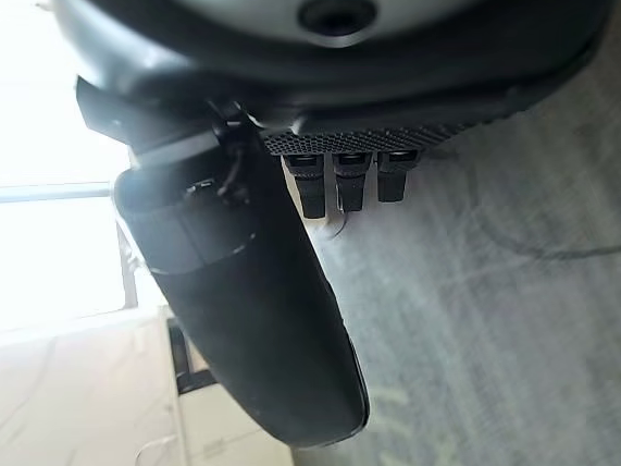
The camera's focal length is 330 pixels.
Please compute the straight-line distance between the spot at pixel column 132, row 145 and the spot at pixel column 412, row 330. In centimeters, please.
Answer: approximately 111.3 cm
How much greater is the camera distance to the spot at pixel column 407, row 444 than to the spot at pixel column 526, row 189? In centimeters, please.
Answer: approximately 49.6 cm
Let me check the distance from the spot at pixel column 406, row 327 to the spot at pixel column 407, row 444. In centimeters, please.
Answer: approximately 45.4 cm
How much distance separates the camera from the spot at pixel column 406, row 327? In centimeters, please.
Answer: approximately 108.5 cm
